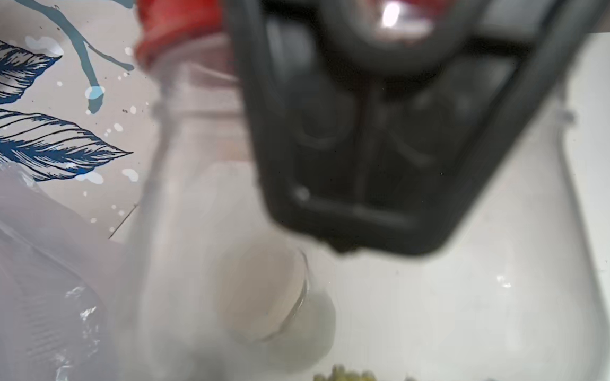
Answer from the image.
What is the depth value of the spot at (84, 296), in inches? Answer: roughly 8.1 inches
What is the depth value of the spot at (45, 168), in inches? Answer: roughly 22.0 inches
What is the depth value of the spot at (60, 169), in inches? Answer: roughly 22.6 inches
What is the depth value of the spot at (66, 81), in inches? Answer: roughly 22.3 inches
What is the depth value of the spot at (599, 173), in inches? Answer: roughly 14.0 inches
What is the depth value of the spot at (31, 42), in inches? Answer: roughly 20.8 inches
